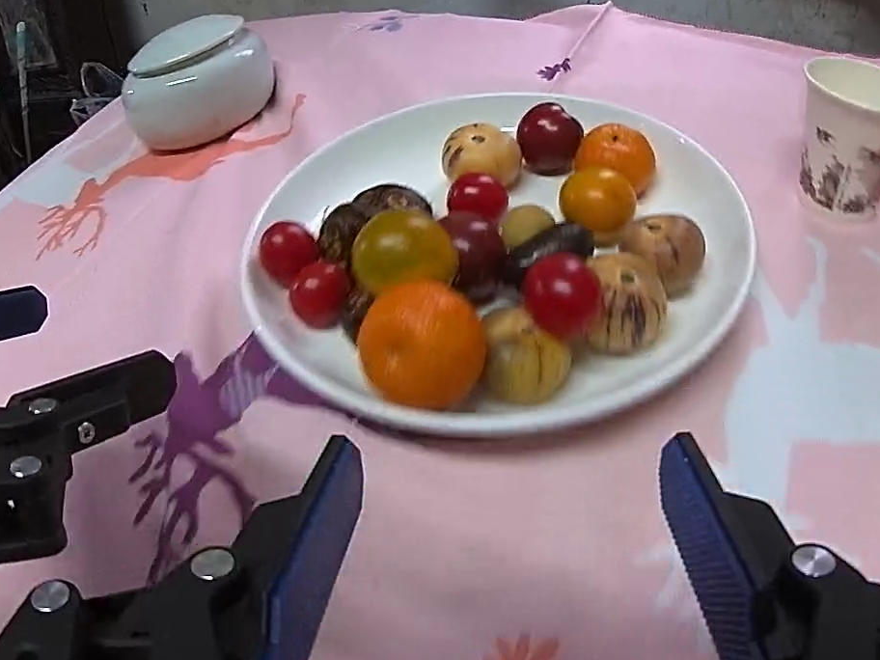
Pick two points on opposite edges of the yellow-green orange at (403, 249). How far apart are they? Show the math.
Actual span: about 4.1 cm
Endpoints: (350, 259), (450, 241)
Span in pixels = sqrt((450 - 350)^2 + (259 - 241)^2) = 102 px
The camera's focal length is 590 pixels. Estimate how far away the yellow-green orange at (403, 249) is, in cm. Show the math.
Distance = focal length * actual span / span in pixels = 590 * 4.1 / 102 = 23.7 cm
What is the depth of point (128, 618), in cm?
6.3
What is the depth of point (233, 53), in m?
0.415
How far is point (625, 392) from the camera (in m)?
0.207
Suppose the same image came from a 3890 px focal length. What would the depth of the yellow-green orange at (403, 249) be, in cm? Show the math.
Distance = focal length * actual span / span in pixels = 3890 * 4.1 / 102 = 156.4 cm
